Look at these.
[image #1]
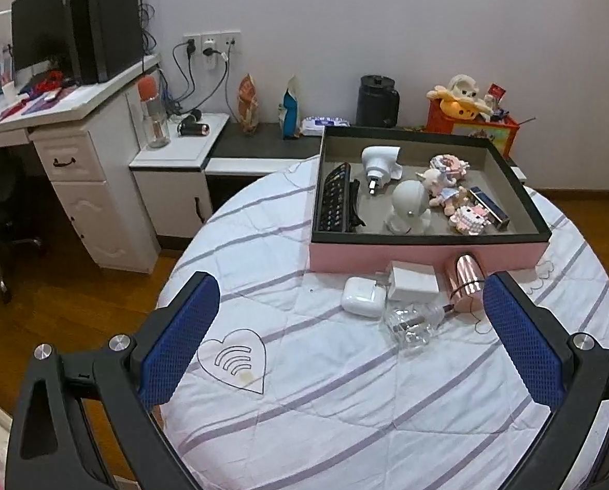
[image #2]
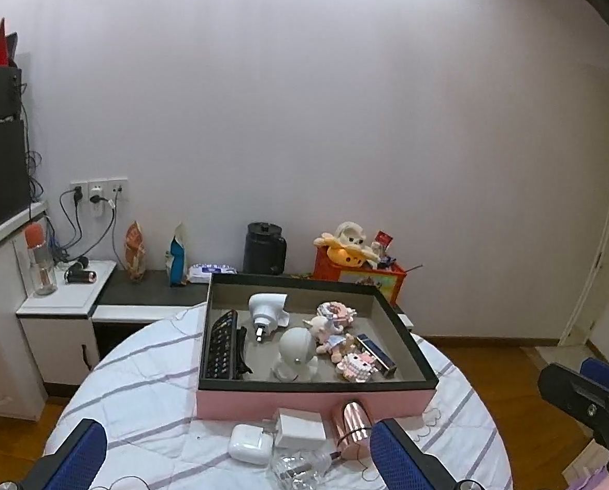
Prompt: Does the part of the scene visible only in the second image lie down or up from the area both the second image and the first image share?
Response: Up.

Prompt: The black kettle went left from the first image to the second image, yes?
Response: Yes.

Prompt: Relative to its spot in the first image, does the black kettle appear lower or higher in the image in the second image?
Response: Lower.

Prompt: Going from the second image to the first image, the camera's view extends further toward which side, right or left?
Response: Left.

